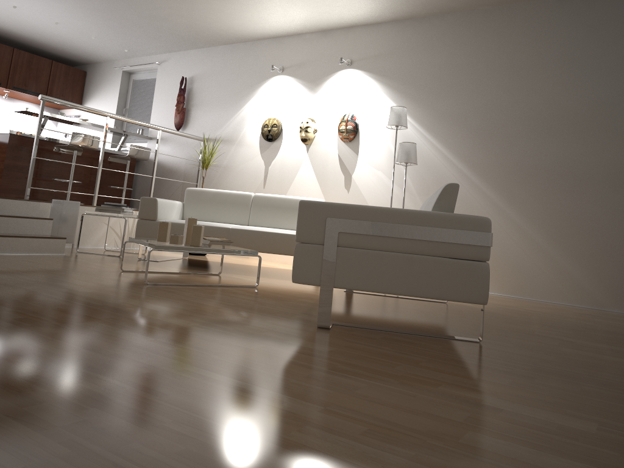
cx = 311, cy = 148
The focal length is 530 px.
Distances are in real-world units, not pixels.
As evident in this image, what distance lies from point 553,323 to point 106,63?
770cm

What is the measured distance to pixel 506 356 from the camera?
7.30ft

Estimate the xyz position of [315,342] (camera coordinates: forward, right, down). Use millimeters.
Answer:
(2141, 13, 776)

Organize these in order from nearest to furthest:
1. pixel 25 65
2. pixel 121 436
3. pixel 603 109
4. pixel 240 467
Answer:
1. pixel 240 467
2. pixel 121 436
3. pixel 603 109
4. pixel 25 65

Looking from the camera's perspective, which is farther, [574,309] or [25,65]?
[25,65]

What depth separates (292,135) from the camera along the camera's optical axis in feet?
21.2

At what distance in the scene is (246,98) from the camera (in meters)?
6.96

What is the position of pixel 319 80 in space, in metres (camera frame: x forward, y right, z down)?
(6.37, 0.09, -0.81)

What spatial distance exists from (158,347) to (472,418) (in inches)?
40.7

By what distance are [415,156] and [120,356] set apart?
11.9 ft

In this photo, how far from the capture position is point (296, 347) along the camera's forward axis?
2.02 m

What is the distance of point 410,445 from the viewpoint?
1.18 m

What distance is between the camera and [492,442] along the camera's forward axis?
1243mm

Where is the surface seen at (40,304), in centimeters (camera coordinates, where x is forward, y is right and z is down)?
(236, -120, 69)

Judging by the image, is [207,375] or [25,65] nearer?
[207,375]

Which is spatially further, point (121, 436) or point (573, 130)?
point (573, 130)

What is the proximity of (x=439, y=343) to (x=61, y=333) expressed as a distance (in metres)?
1.53

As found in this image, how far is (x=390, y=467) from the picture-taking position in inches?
41.6

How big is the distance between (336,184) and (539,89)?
2.32m

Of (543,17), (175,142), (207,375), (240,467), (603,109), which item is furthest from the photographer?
(175,142)

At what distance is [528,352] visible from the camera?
2348 millimetres

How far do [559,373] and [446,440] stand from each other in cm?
101

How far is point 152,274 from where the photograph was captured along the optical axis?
3.89 metres
